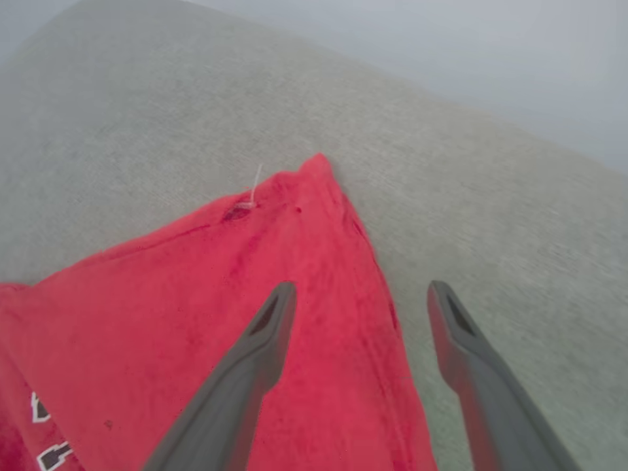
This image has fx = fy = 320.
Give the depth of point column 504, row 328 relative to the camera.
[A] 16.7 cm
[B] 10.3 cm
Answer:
A
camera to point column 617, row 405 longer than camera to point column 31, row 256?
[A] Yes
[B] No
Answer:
B
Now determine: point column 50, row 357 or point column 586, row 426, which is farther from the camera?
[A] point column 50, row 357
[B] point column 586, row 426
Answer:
A
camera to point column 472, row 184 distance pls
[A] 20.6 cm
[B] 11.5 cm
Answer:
A
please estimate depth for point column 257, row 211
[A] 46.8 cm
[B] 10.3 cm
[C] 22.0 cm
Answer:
C
